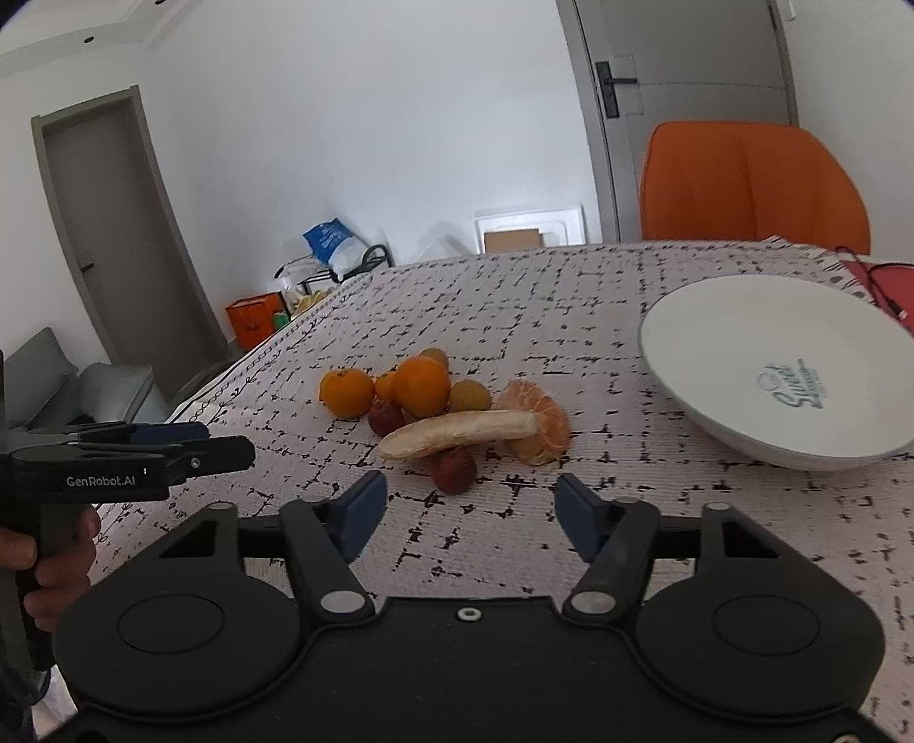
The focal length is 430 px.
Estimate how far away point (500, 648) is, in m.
0.05
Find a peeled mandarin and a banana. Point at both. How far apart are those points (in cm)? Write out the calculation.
Peeled mandarin: at (540, 421), depth ≈ 22.7 cm
Banana: at (457, 435), depth ≈ 22.3 cm
Gap in the image plane ≈ 4.5 cm
Depth gap = 22.7 - 22.3 = 0.4 cm
Straight-line distance = √(gap in the image plane² + depth gap²) = √(4.5² + 0.4²) = 4.5 cm
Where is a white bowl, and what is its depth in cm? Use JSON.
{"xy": [782, 366], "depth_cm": 23.0}
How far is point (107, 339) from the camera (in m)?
1.77
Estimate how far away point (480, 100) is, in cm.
146.1
